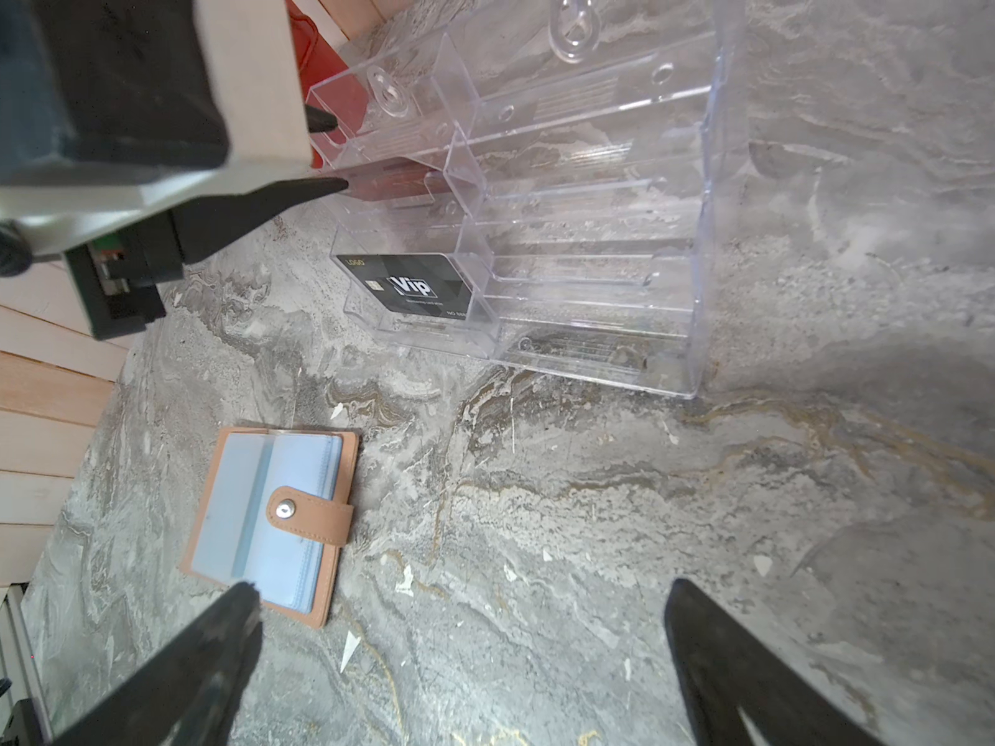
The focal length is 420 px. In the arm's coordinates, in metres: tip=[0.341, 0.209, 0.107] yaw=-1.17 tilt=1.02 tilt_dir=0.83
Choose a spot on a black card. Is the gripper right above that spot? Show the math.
Black card: pixel (416, 283)
Spot straight below the gripper: (601, 591)
Offset right in the picture: about -0.069 m
Offset up in the picture: about 0.138 m
Picture right, in the arm's axes = (cos(yaw), sin(yaw)) = (cos(-1.17), sin(-1.17)) = (0.390, -0.921)
Picture up, in the arm's axes = (-sin(yaw), cos(yaw)) = (0.921, 0.390)
Move = offset right * picture right + offset up * picture up = -0.069 * (0.390, -0.921) + 0.138 * (0.921, 0.390) = (0.100, 0.117) m
Goal = tip + move = (0.341, 0.209) + (0.100, 0.117) = (0.441, 0.326) m
Length of the move = sqrt(0.100^2 + 0.117^2) = 0.154 m
Lined up (within 0.02 m)? 0.154 >= 0.02, so no
